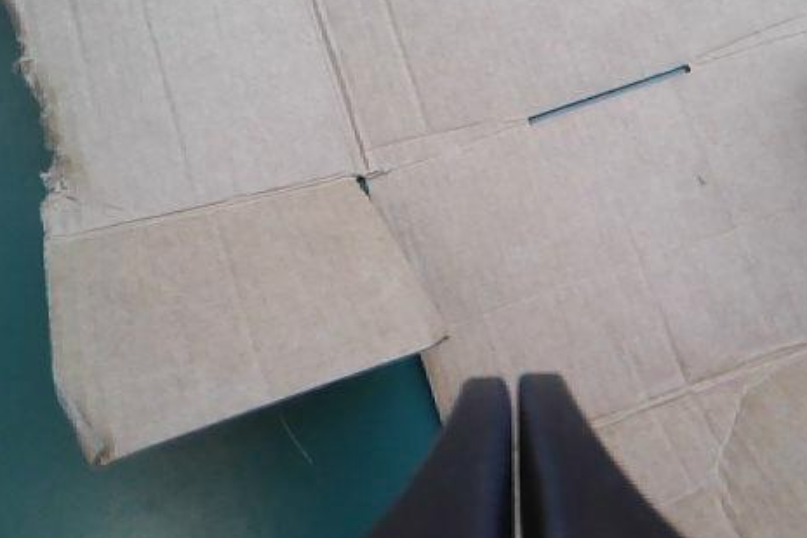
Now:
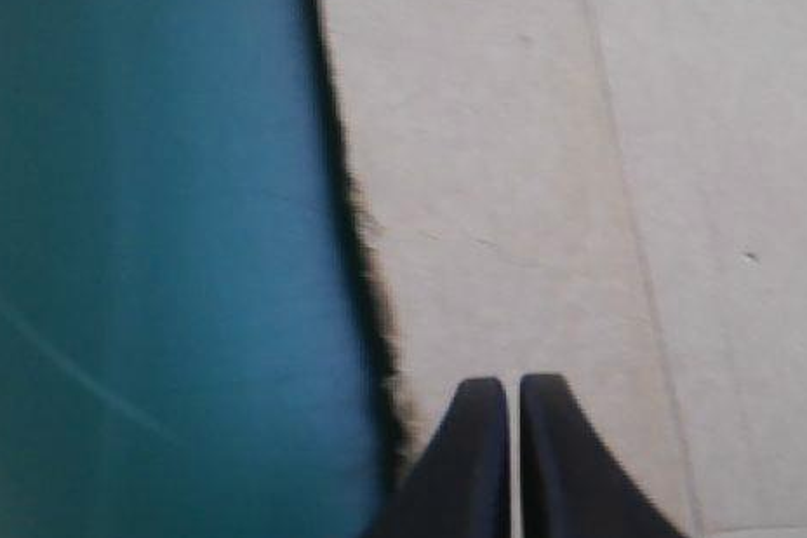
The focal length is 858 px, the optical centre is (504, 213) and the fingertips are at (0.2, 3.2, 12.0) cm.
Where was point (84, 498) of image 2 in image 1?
out of view
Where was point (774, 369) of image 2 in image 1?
out of view
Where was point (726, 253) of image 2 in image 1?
out of view
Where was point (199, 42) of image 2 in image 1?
out of view
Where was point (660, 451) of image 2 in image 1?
[318, 93]
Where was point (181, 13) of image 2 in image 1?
out of view
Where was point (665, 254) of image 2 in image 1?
out of view
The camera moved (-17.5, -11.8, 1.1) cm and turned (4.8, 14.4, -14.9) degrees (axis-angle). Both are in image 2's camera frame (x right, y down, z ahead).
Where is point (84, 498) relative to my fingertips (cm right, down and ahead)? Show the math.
In image 1: out of view, so can't triangulate
Estimated depth ~ 22.0 cm
Right of the camera ~ -10.6 cm
Down from the camera ~ 7.2 cm
Offset = (right, down, depth) - fingertips = (-10.6, 7.2, 22.0) - (0.2, 3.2, 12.0) = (-10.8, 4.0, 10.0) cm
Between the fingers? no
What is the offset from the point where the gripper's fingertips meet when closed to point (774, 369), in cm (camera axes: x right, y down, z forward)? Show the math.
In image 1: out of view, so can't triangulate
Estimated depth ~ 28.8 cm
Right of the camera = (x - centre x) * depth / focal length = (774 - 504) * 28.8 / 858 = 9.1 cm
Down from the camera = (y - centre y) * depth / focal length = (369 - 213) * 28.8 / 858 = 5.2 cm
Offset = (right, down, depth) - fingertips = (9.1, 5.2, 28.8) - (0.2, 3.2, 12.0) = (8.9, 2.0, 16.8) cm
Between the fingers? no
